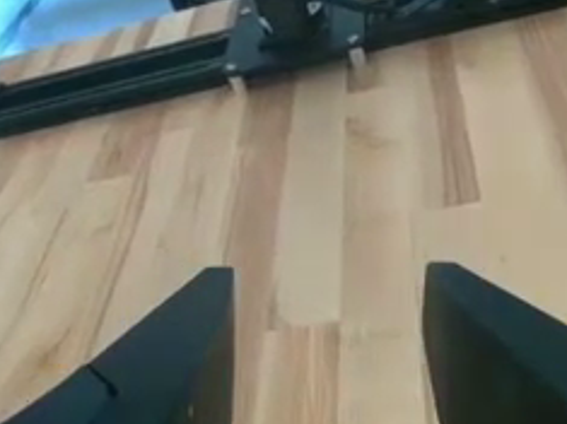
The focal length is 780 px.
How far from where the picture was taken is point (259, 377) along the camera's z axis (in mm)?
431

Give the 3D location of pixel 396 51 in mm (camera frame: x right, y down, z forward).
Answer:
(94, -134, 647)

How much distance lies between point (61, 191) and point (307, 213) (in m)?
0.234

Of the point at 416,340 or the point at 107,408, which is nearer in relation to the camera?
the point at 107,408

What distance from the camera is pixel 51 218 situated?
0.618 metres

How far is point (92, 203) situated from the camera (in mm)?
614

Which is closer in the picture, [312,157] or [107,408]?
[107,408]

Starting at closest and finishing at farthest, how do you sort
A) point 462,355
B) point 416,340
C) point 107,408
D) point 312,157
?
point 107,408, point 462,355, point 416,340, point 312,157

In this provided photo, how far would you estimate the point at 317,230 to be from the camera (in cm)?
50.9

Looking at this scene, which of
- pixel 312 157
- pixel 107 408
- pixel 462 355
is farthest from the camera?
pixel 312 157

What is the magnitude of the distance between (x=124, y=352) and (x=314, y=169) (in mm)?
483

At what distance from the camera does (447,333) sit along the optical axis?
0.320ft

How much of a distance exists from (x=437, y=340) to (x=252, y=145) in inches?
20.19

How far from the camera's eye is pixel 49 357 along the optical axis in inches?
19.49

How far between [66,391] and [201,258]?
0.455 m

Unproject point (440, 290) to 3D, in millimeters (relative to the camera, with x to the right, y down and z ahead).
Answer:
(20, 10, 102)

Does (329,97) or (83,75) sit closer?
(329,97)

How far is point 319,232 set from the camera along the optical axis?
506mm

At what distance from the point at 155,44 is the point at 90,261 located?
1.068 ft

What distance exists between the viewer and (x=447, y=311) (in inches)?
3.80

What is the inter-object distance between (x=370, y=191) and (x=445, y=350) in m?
0.427

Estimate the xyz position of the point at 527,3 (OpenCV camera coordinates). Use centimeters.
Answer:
(19.6, -16.9, 62.3)

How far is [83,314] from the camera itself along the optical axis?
0.517 metres
